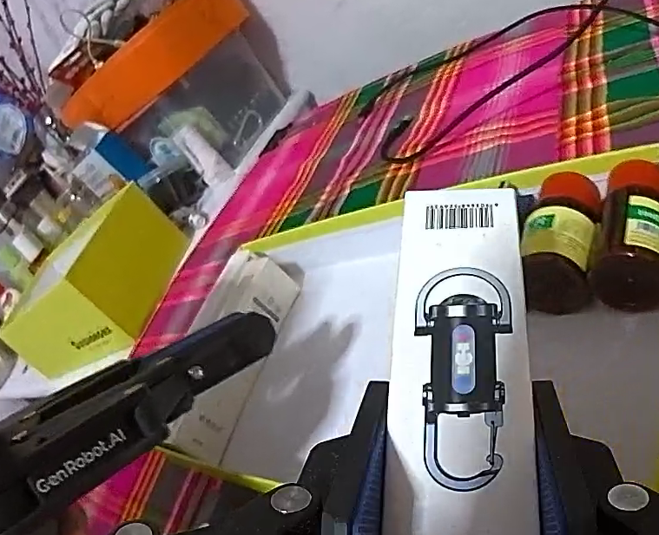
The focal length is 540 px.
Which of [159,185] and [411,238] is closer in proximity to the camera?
[411,238]

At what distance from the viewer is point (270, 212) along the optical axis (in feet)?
1.585

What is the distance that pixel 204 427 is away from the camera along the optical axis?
0.915 feet

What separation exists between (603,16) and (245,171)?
0.440 m

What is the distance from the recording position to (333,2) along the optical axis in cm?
66.5

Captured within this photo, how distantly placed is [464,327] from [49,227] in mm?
997

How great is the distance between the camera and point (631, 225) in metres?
0.161

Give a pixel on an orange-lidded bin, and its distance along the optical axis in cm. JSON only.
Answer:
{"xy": [167, 61], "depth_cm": 58.3}

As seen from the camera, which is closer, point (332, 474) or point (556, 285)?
point (332, 474)

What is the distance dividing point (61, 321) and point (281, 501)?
516 millimetres

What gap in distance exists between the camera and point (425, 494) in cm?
9.4

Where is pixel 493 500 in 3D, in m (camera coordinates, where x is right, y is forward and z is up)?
(0.029, 0.090, -0.044)

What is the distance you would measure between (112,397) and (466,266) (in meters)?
0.113

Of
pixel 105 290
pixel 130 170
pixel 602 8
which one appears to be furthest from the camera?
pixel 130 170

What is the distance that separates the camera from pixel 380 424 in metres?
0.105

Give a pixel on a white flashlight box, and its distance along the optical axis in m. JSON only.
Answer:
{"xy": [462, 381], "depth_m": 0.106}

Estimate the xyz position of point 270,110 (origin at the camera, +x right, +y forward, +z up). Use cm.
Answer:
(-9.1, 74.1, 22.0)

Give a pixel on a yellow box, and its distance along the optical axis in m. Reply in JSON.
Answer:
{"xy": [97, 295], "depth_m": 0.482}

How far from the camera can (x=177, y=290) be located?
0.505m

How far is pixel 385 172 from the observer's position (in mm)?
380
